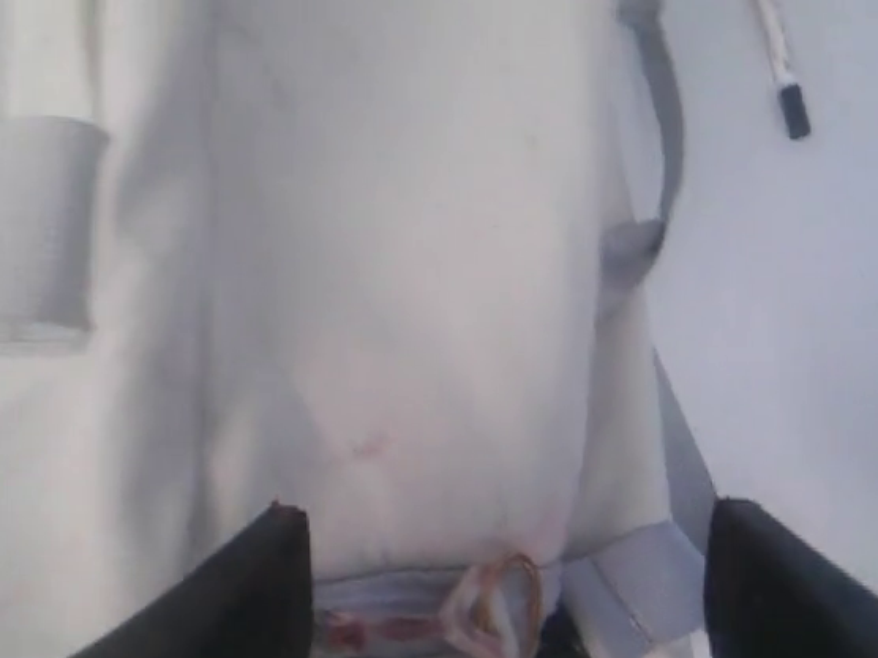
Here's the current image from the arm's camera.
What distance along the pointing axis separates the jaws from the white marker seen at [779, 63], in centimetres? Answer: Looks like 40.5cm.
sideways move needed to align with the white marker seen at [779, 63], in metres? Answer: From here, 0.170m right.
